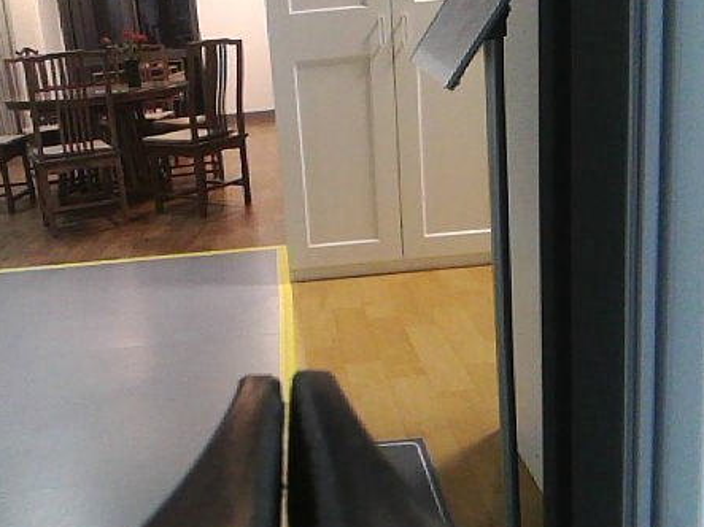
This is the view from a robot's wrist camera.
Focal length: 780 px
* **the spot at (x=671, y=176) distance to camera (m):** 0.49
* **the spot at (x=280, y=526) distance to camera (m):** 0.11
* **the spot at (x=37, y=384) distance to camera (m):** 2.53
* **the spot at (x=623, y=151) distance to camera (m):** 0.49
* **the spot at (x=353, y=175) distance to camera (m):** 3.38
